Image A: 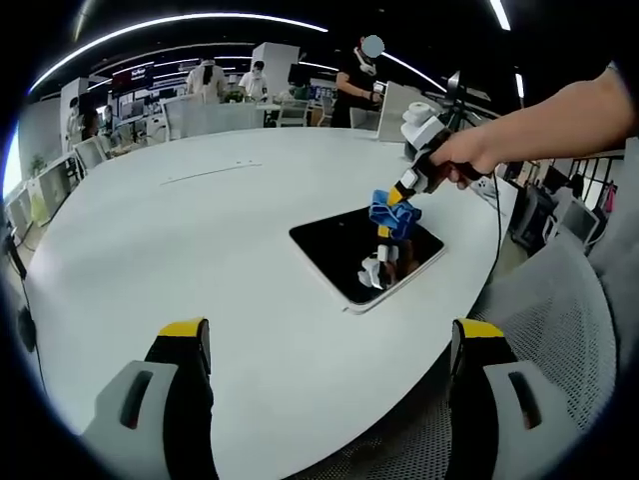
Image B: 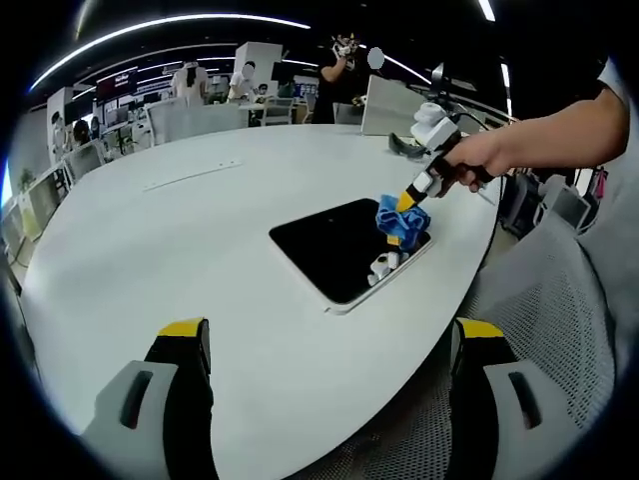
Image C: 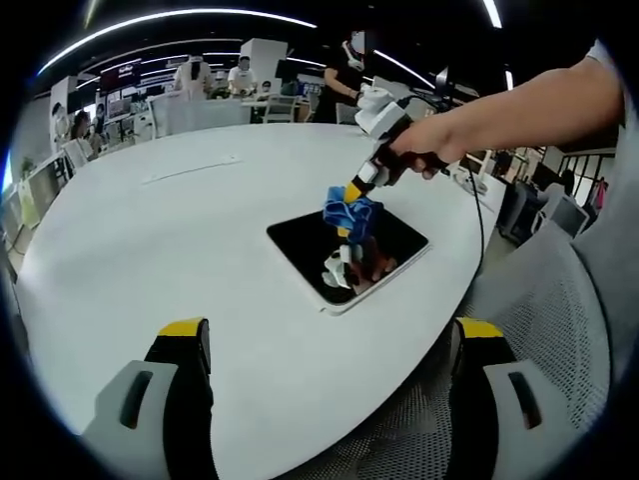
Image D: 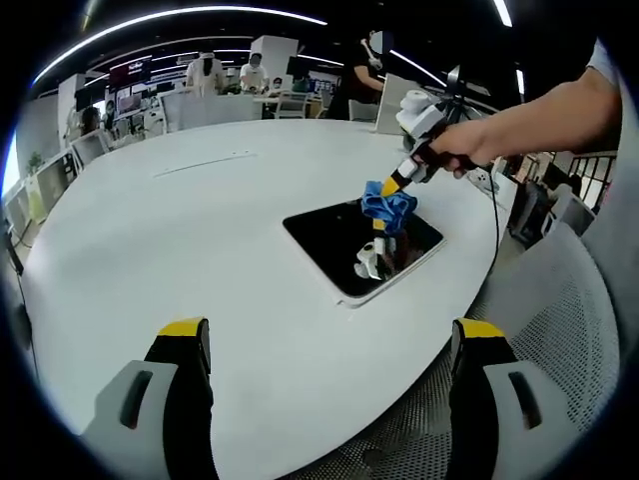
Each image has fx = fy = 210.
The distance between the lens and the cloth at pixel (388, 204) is 14.0 inches.
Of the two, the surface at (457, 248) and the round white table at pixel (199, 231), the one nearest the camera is the round white table at pixel (199, 231).
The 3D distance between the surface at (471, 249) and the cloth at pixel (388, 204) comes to 7.4 inches.
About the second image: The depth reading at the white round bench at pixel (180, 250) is 10.6 inches.
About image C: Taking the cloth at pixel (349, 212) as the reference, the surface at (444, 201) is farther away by 8.0 inches.
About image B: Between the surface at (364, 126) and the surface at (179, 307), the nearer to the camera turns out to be the surface at (179, 307).
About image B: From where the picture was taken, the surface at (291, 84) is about 132.8 inches away.
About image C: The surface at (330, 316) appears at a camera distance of 8.7 inches.
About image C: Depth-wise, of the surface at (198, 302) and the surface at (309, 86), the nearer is the surface at (198, 302).
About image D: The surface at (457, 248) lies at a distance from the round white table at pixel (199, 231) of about 17.2 inches.
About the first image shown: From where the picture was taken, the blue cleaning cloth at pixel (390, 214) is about 14.6 inches away.
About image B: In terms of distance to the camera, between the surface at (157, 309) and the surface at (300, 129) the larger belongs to the surface at (300, 129).
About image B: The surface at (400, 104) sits 45.9 inches from the camera.
